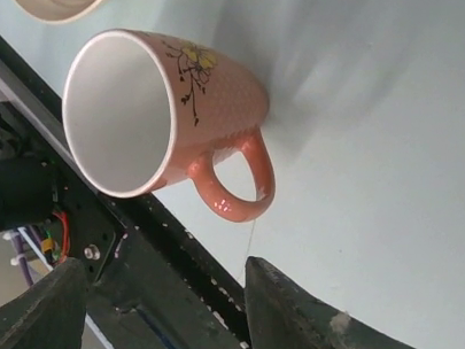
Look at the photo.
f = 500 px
(1) Is the breadth of the mug smaller than 20 cm?
Solution: Yes.
(2) I need the length of the mug.
Solution: 11.6 cm.
(3) From where this photo was taken, how far away is the mug?
Solution: 23.1 cm.
